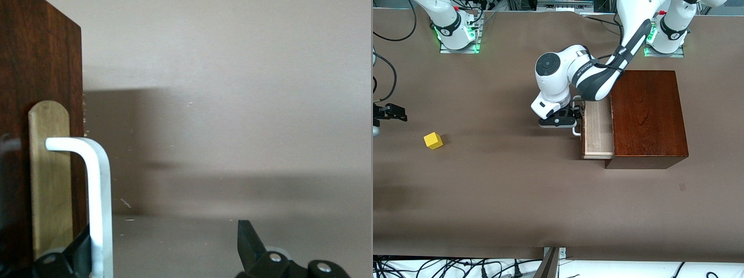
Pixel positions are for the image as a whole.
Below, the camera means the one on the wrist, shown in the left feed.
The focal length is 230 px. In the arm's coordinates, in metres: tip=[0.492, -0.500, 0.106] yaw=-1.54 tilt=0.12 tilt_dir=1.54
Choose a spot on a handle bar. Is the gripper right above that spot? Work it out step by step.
Handle bar: pixel (96, 191)
Going straight down, the gripper lands at: (190, 184)
Offset right in the picture ≈ -0.032 m
Offset up in the picture ≈ 0.040 m, ignoring height (the point only appears below the landing spot because of the viewpoint)
Picture right, in the arm's axes = (cos(yaw), sin(yaw)) = (cos(-1.54), sin(-1.54)) = (0.031, -1.000)
Picture up, in the arm's axes = (-sin(yaw), cos(yaw)) = (1.000, 0.031)
Move = offset right * picture right + offset up * picture up = -0.032 * (0.031, -1.000) + 0.040 * (1.000, 0.031) = (0.039, 0.033) m
New position = tip + move = (0.492, -0.500) + (0.039, 0.033) = (0.531, -0.467) m
Length of the move = sqrt(0.039^2 + 0.033^2) = 0.051 m
Lined up (within 0.02 m)? 0.051 >= 0.02, so no
